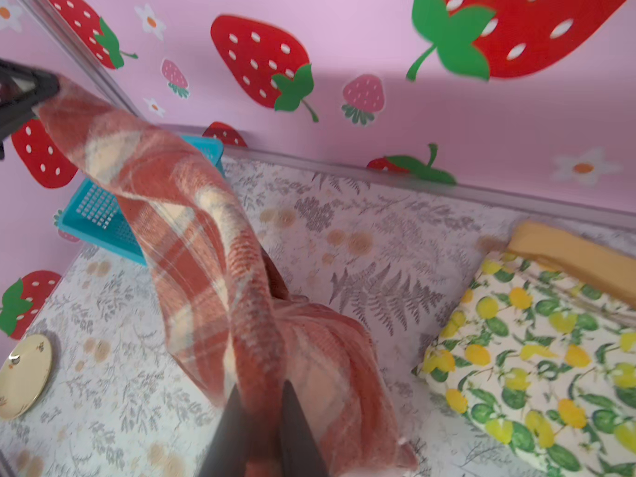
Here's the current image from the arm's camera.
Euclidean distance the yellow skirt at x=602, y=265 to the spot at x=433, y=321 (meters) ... 0.195
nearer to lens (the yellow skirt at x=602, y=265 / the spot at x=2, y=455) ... yellow skirt at x=602, y=265
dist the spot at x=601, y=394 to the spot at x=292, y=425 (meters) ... 0.415
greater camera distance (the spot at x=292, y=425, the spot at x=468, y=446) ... spot at x=468, y=446
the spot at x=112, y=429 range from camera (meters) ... 0.485
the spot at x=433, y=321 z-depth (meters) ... 0.462
